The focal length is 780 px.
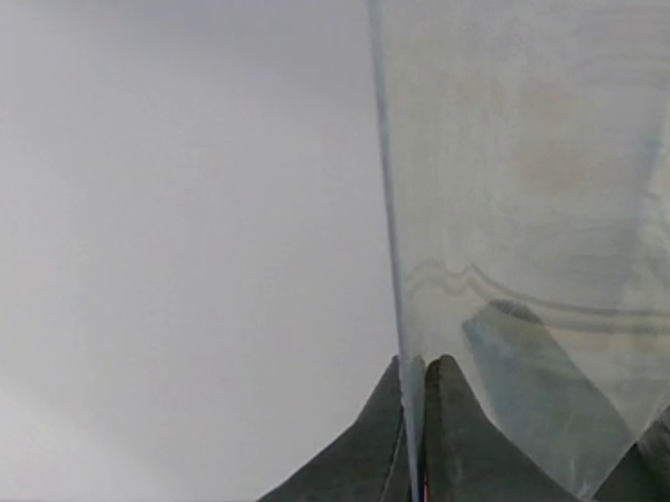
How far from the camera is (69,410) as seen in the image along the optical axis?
66.2 centimetres

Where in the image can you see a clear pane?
[542,105]

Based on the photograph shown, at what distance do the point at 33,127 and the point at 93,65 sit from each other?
60mm

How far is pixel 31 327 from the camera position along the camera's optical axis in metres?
0.616

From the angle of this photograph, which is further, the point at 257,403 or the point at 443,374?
the point at 257,403

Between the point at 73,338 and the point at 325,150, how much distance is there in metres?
0.246

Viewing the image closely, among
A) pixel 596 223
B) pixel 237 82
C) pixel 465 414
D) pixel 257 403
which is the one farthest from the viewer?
pixel 257 403

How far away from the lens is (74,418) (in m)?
0.666

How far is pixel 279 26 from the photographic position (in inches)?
20.10

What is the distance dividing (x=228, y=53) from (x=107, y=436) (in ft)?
1.145

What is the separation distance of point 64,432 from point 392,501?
64.7 centimetres

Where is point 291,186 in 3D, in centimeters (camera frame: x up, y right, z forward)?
(4.6, -2.9, 57.4)

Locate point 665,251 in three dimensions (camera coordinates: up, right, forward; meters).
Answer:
(-0.001, 0.259, 0.585)

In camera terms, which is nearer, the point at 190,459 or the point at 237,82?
the point at 237,82

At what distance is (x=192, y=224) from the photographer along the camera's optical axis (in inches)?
22.84

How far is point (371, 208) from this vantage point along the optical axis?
591 mm

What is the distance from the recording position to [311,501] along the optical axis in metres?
0.079

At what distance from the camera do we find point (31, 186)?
557 millimetres
